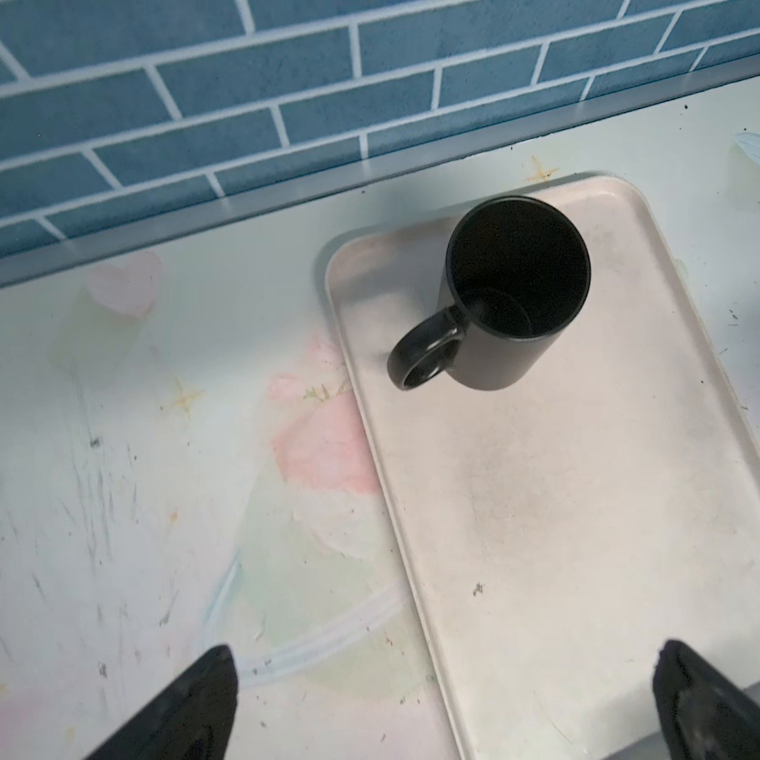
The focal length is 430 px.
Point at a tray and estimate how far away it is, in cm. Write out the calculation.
Location: (596, 534)
Opposite edges: (393, 522), (742, 419)
Apparent size = sqrt((742 - 393)^2 + (522 - 419)^2) = 364 px
Physical size: about 27.6 cm
Depth = focal length * physical size / apparent size = 430 * 27.6 / 364 = 32.6 cm
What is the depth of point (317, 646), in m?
0.28
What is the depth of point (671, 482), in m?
0.32
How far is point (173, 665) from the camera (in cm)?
26.8
